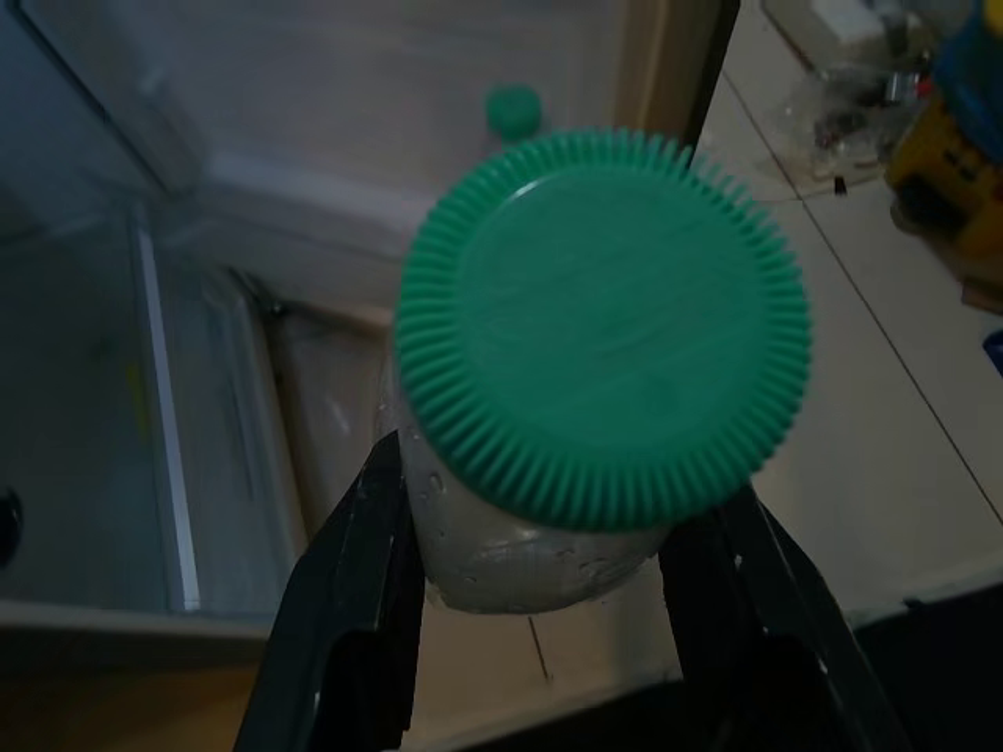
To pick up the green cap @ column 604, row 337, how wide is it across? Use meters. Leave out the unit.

0.040

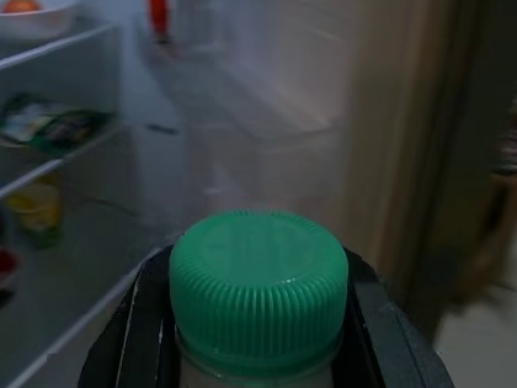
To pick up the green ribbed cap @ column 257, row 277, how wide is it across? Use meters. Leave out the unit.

0.026

